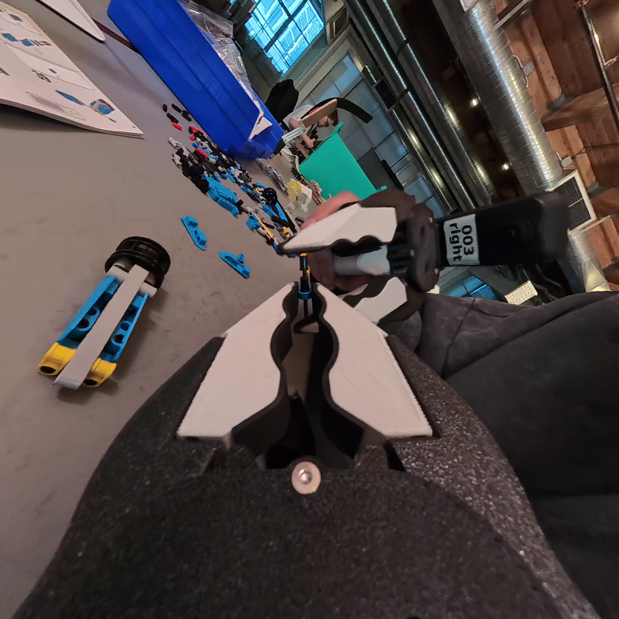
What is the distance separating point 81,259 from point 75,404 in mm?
88

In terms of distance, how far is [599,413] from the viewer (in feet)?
0.718

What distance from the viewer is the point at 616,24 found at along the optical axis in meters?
2.276

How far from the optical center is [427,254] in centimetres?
21.7

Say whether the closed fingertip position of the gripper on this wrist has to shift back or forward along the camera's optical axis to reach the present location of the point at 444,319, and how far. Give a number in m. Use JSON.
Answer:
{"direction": "forward", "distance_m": 0.242}

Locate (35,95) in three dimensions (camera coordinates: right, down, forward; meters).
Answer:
(-0.196, -0.153, 0.186)

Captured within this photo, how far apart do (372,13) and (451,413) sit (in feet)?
22.097

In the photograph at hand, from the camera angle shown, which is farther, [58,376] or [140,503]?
[58,376]

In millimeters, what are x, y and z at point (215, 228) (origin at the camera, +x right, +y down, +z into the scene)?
(-110, -95, 303)

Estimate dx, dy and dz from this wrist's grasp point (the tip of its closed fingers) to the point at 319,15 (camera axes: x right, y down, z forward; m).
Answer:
(0.192, -5.554, 4.763)

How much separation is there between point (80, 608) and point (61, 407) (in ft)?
0.335

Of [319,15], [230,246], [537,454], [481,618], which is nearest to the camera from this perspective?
[481,618]

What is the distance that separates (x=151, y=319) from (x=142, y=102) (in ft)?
1.154

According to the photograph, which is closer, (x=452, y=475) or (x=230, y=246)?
(x=452, y=475)

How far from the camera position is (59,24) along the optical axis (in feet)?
0.941

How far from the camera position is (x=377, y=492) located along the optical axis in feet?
0.162

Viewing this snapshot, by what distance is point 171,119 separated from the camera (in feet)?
1.256

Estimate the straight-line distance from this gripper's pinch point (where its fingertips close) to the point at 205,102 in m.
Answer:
0.501

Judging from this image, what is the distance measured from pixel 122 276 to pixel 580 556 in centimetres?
34.1

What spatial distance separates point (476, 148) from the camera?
458.2 cm

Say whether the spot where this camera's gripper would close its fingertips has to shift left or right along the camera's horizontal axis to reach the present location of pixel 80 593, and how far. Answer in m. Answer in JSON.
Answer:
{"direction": "left", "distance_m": 0.034}

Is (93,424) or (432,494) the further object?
(93,424)

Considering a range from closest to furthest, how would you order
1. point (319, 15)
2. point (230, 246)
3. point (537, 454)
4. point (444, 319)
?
1. point (537, 454)
2. point (230, 246)
3. point (444, 319)
4. point (319, 15)

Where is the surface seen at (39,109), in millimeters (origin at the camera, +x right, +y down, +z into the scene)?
(-185, -137, 178)

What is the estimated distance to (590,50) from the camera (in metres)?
2.571

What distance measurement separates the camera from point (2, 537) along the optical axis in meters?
0.082
